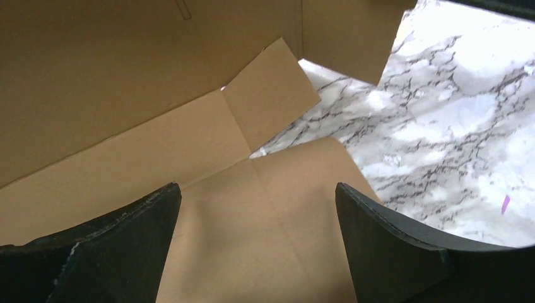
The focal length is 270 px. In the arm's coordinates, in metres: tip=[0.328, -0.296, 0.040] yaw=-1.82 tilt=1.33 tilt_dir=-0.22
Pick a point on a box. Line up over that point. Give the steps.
Box: at (123, 122)
Spot straight below the gripper: (261, 201)
Offset right in the picture ≈ -0.094 m
Offset up in the picture ≈ 0.053 m
Picture right, in the arm's axes = (cos(yaw), sin(yaw)) = (cos(-1.82), sin(-1.82)) = (-0.247, -0.969)
Picture up, in the arm's axes = (-sin(yaw), cos(yaw)) = (0.969, -0.247)
Move = offset right * picture right + offset up * picture up = -0.094 * (-0.247, -0.969) + 0.053 * (0.969, -0.247) = (0.075, 0.078) m
New position = tip + move = (0.328, -0.296) + (0.075, 0.078) = (0.403, -0.218) m
Length of the move = sqrt(0.075^2 + 0.078^2) = 0.108 m
Already lined up (within 0.02 m)? 0.108 >= 0.02, so no
